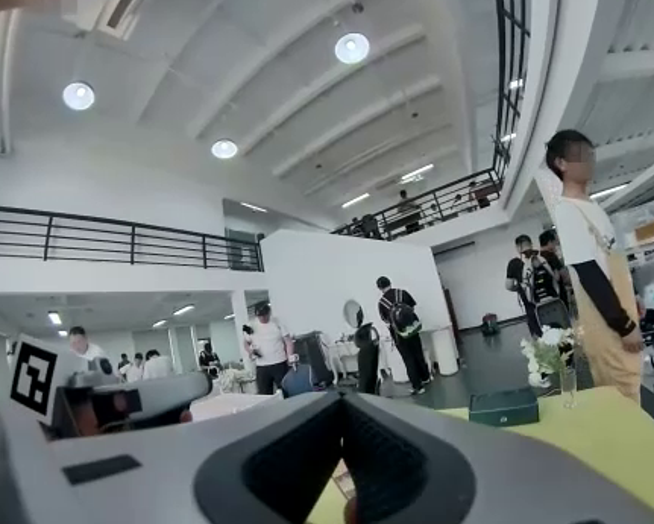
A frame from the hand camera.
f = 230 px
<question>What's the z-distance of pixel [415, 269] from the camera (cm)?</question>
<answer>Maybe 379.1 cm.</answer>
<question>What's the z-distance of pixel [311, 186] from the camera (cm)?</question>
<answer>It's 824.6 cm away.</answer>
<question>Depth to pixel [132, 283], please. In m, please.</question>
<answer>Looks like 3.234 m.</answer>
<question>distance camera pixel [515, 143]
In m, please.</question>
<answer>Its depth is about 2.216 m.</answer>
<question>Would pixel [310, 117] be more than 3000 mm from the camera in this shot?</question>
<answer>yes</answer>
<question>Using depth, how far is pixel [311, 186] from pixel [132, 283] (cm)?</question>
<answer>approx 646.8 cm</answer>
